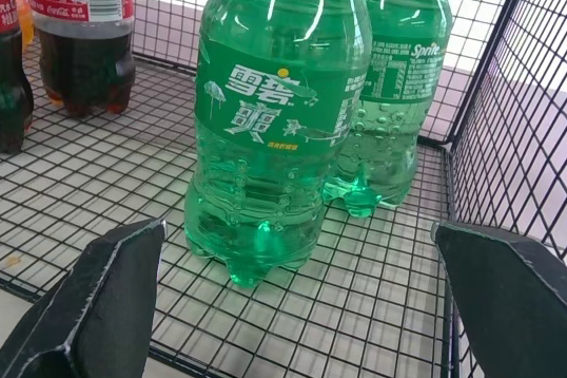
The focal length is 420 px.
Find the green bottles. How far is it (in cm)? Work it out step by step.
Pixel: (280, 113)
Opposite edges: (195, 101), (354, 115)
Apparent size = √((354 - 195)² + (115 - 101)²) = 160 px
Actual size ≈ 6.4 cm
Distance = focal length · actual size / apparent size = 420 · 6.4 / 160 = 16.8 cm
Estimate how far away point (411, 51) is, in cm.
20.6
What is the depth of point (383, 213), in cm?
27.2
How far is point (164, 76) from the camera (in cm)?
39.5
